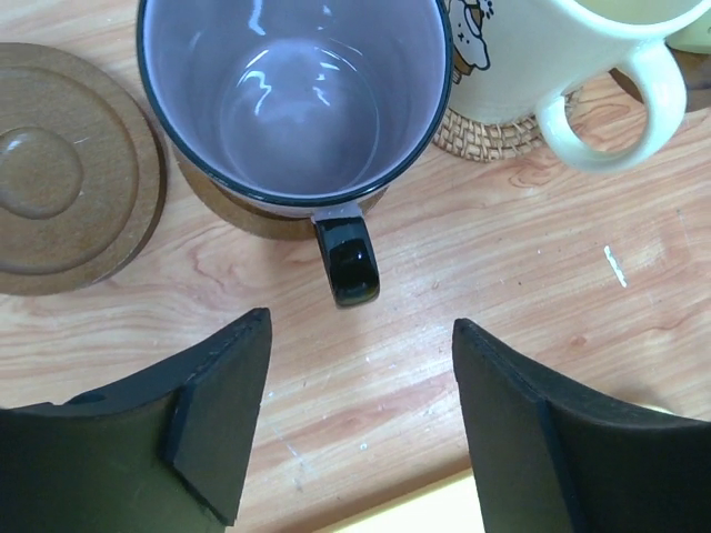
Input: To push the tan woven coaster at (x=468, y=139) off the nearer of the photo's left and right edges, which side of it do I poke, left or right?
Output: Left.
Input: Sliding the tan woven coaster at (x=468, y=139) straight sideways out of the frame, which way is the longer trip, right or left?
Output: Left.
